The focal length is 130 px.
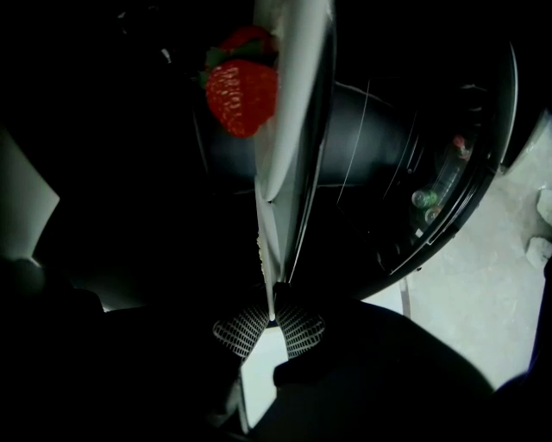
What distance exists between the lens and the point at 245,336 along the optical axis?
75 millimetres

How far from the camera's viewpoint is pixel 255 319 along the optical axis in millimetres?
88

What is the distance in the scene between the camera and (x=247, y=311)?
79 millimetres

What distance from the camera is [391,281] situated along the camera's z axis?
18.6 centimetres
